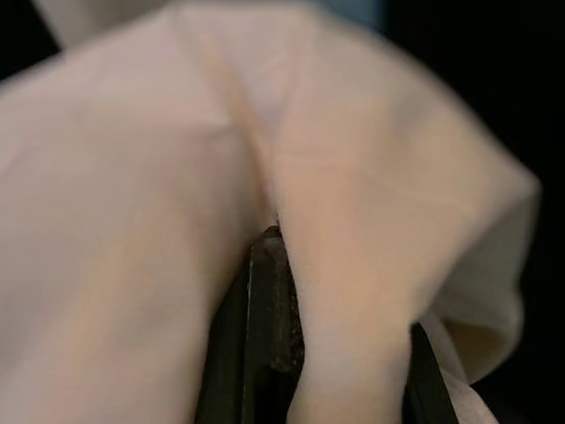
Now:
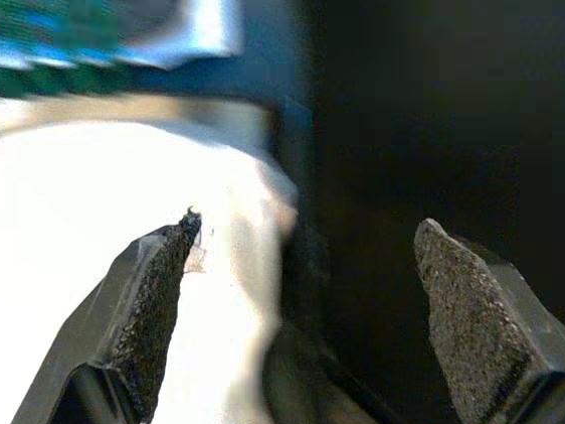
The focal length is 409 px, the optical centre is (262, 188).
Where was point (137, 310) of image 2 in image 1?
on the gripper
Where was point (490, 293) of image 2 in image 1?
on the gripper
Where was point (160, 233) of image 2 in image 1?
on the gripper
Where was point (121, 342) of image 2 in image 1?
on the gripper
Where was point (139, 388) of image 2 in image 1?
on the gripper
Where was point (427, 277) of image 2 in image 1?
on the gripper
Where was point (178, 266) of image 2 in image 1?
on the gripper
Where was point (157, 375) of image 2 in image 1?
on the gripper
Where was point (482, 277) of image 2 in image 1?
on the gripper
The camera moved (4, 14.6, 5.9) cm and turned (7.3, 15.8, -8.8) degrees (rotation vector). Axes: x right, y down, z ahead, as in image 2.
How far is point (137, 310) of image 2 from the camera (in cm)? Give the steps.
Match in image 1: it moves with the camera, so can't triangulate
Depth ≈ 7.5 cm
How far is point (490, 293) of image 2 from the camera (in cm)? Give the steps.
Match in image 1: it moves with the camera, so can't triangulate
Depth ≈ 7.9 cm
